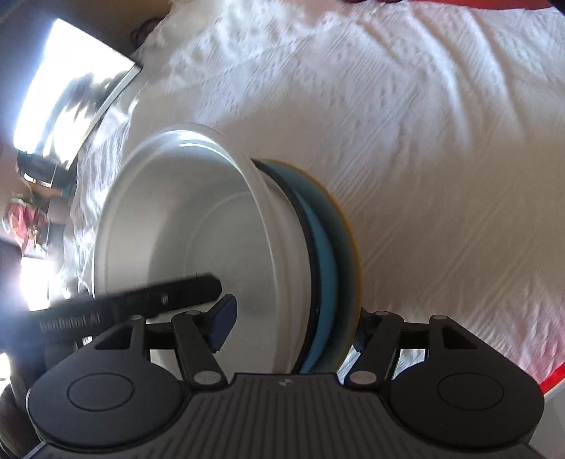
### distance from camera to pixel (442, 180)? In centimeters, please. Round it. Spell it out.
fifteen centimetres

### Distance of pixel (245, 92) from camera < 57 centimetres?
yes

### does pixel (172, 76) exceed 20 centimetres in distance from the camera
yes

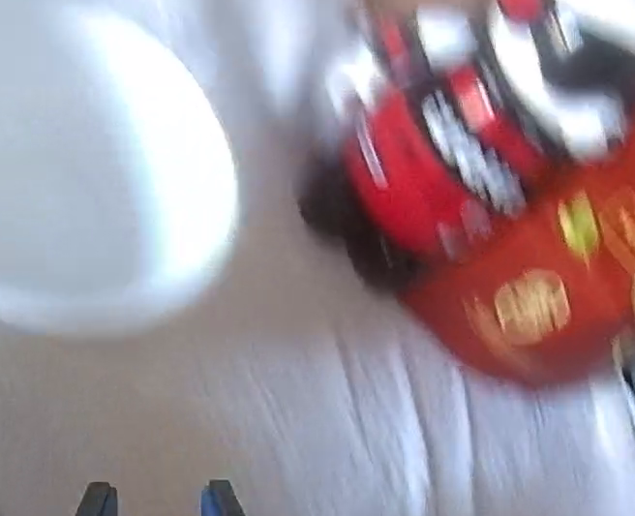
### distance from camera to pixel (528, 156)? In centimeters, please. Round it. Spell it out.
thirty-five centimetres

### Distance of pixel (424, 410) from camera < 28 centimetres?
no

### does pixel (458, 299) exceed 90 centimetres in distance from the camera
no

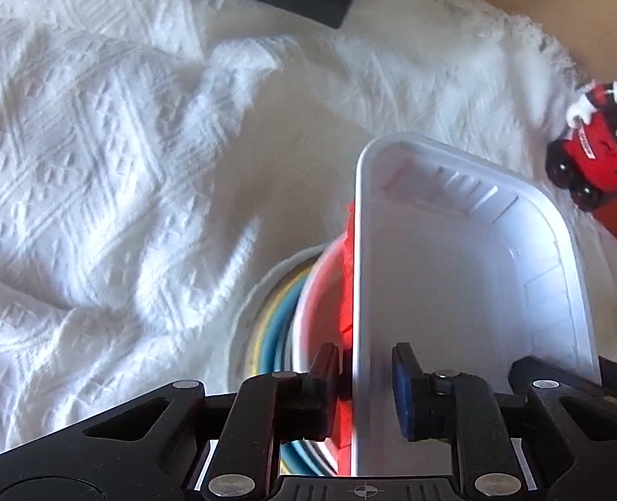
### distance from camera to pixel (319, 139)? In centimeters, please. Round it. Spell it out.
thirty-five centimetres

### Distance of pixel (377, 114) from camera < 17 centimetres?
no

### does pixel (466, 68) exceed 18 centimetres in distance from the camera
yes

